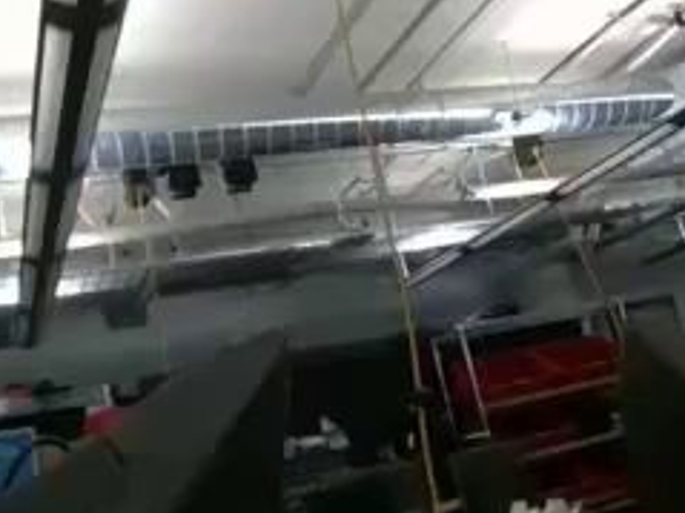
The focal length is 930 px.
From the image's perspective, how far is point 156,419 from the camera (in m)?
0.078

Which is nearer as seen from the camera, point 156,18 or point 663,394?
point 663,394

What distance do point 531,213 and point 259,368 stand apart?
16.404 feet

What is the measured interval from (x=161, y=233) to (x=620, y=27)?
2.421 meters

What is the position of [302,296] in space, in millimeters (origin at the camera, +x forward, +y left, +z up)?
(5080, 215, -212)

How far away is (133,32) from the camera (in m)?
3.402

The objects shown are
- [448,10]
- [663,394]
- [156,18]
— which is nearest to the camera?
[663,394]

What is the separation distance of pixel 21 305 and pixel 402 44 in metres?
2.281

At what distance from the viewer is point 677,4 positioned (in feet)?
13.181

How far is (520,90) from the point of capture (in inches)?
173.46

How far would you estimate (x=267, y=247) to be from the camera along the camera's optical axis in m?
4.822

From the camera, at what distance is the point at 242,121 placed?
3.964 m

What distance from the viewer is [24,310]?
4.793m

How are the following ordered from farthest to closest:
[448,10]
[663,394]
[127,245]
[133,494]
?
[127,245]
[448,10]
[663,394]
[133,494]

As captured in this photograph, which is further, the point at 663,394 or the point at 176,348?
the point at 176,348

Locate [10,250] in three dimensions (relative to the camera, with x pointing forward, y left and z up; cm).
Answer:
(451.0, 160.3, 3.2)

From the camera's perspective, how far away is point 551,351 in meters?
4.990

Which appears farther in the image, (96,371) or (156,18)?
(96,371)

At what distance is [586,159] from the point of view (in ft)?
16.417

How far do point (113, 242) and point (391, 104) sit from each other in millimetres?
1566

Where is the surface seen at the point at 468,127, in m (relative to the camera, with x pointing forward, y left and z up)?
(4.335, -0.594, 0.609)

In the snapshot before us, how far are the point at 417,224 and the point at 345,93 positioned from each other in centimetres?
108.7

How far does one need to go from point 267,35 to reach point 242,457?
362.7cm
